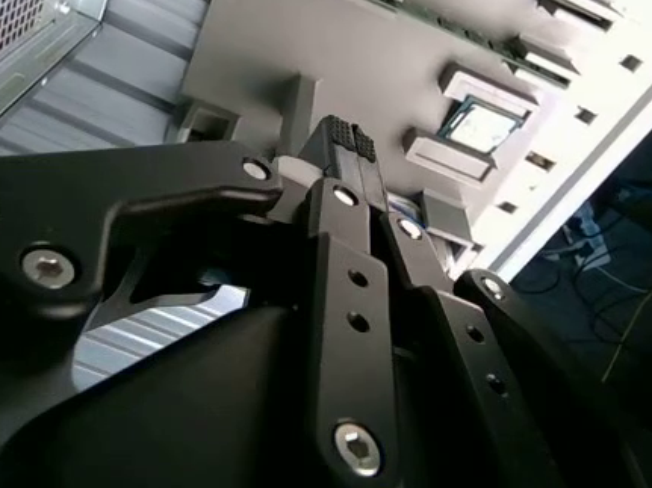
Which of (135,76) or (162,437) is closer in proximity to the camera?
(162,437)

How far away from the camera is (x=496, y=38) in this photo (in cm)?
33.6

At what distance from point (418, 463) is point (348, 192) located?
6.6 cm

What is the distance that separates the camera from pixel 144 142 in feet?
1.292

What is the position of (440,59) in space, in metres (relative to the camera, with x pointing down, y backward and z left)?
(-0.108, -0.345, -0.067)

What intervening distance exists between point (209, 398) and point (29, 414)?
20mm

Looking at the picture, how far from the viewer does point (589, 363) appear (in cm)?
166.4

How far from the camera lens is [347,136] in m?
0.161

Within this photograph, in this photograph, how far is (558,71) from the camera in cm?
32.7

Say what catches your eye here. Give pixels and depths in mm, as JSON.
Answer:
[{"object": "small square chip", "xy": [475, 118], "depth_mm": 357}, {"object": "tray", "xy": [273, 18], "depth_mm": 333}]

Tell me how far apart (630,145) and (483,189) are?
95 millimetres

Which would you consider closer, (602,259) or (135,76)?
(135,76)

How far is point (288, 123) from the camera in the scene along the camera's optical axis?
1.044ft

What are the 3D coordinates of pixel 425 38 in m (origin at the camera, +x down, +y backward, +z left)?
(-0.118, -0.338, -0.057)

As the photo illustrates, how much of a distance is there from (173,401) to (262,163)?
62 millimetres

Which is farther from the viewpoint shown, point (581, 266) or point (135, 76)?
point (581, 266)

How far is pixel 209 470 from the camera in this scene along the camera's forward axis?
0.210ft

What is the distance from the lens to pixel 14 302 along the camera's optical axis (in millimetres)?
66
